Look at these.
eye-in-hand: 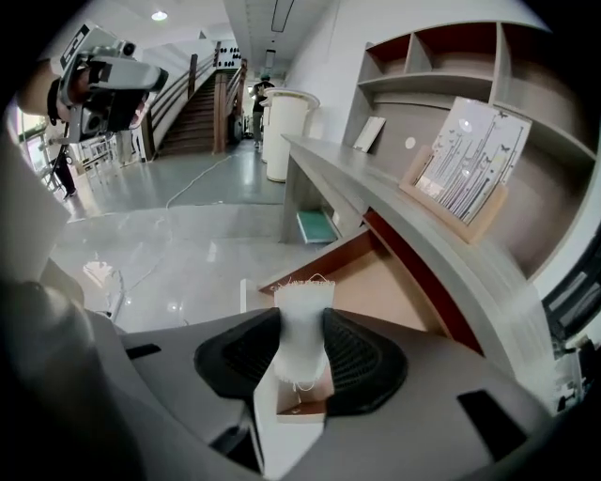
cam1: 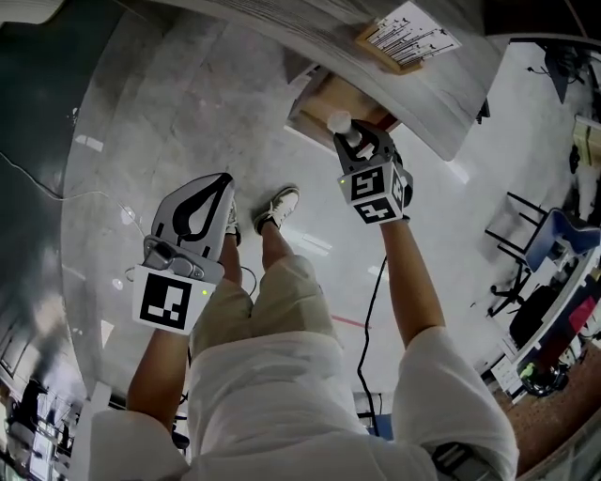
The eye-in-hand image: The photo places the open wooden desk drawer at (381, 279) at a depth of 0.181 meters.
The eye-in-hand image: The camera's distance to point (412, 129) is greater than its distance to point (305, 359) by 0.297 meters.
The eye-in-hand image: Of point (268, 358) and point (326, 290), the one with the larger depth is point (326, 290).
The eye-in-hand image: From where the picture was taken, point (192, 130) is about 1.796 meters away.
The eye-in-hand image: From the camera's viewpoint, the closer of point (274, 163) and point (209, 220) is point (209, 220).
